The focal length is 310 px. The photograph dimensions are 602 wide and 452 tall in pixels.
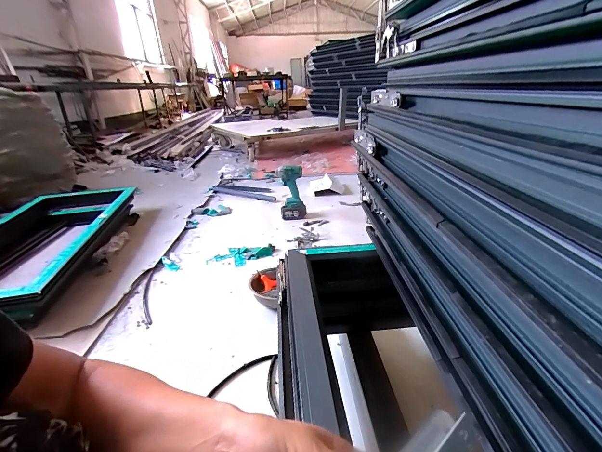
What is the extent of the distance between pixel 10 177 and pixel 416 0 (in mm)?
2247

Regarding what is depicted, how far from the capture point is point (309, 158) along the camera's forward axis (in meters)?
2.52

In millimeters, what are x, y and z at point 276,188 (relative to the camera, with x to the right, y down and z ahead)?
(-156, -239, 1957)

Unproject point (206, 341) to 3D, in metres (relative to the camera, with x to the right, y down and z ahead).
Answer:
(-0.268, 0.328, 0.864)

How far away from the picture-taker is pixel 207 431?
0.21 m

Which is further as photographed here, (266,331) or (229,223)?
(229,223)

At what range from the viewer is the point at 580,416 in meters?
0.16

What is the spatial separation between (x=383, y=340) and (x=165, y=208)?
151.3 centimetres

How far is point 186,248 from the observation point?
1.29 metres

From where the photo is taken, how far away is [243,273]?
1083mm

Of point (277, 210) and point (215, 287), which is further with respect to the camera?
point (277, 210)

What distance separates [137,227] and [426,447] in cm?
161.3

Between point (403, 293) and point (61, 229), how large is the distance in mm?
1780

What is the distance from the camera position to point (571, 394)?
0.17 m

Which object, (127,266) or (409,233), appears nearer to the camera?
(409,233)

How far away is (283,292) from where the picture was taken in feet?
1.86

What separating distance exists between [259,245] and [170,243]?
0.41 m

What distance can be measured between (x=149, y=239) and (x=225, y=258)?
0.41 meters

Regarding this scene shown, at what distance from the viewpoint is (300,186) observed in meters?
2.02

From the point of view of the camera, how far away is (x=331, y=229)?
143.3cm

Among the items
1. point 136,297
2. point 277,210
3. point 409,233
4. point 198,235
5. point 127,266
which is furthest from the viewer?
point 277,210

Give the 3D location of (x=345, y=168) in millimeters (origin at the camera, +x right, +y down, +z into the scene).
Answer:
(355, -460, 2458)

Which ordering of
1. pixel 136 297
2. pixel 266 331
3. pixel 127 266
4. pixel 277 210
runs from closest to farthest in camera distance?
pixel 266 331 → pixel 136 297 → pixel 127 266 → pixel 277 210
